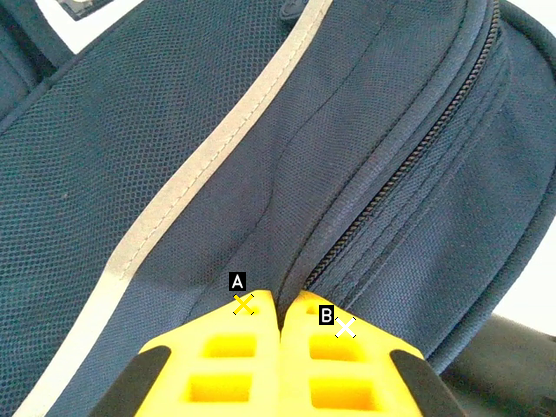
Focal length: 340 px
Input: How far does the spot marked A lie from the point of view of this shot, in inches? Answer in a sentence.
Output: The distance from the camera to the spot marked A is 3.2 inches.
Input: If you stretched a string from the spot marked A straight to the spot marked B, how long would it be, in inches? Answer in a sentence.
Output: Taking depth into account, the spot marked A and the spot marked B are 1.0 inches apart.
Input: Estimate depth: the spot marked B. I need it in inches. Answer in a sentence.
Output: In this image, the depth of the spot marked B is roughly 2.8 inches.
